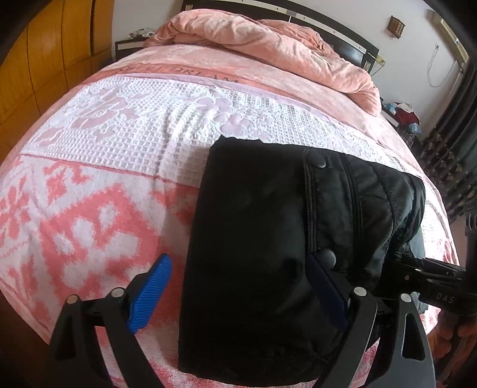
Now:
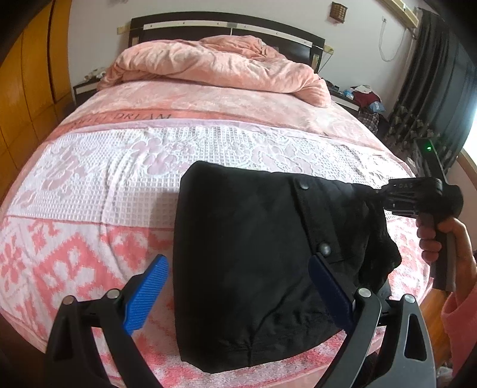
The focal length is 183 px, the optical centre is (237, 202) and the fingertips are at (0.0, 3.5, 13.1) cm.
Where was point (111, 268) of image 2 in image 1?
[168, 240]
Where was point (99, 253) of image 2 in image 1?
[150, 217]
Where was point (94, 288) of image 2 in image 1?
[135, 264]
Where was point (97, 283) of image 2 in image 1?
[142, 259]
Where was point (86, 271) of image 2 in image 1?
[125, 238]
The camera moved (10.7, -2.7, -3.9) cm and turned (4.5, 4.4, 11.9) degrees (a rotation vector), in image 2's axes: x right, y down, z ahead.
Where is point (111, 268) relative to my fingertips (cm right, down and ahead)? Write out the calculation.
Match in image 1: (168, 240)
Lens distortion: too large to triangulate
Estimated depth ≈ 20.3 cm
Right of the camera ≈ -17.8 cm
Down from the camera ≈ 9.3 cm
From the fingertips = (right, down, depth) - fingertips = (-17.8, 9.3, 20.3) - (0.0, 3.5, 13.1) = (-17.8, 5.8, 7.2) cm
Between the fingers? no
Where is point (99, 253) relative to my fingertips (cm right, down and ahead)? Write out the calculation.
Match in image 1: (150, 217)
Lens distortion: too large to triangulate
Estimated depth ≈ 21.0 cm
Right of the camera ≈ -20.7 cm
Down from the camera ≈ 7.7 cm
From the fingertips = (right, down, depth) - fingertips = (-20.7, 7.7, 21.0) - (0.0, 3.5, 13.1) = (-20.7, 4.2, 7.9) cm
Between the fingers? no
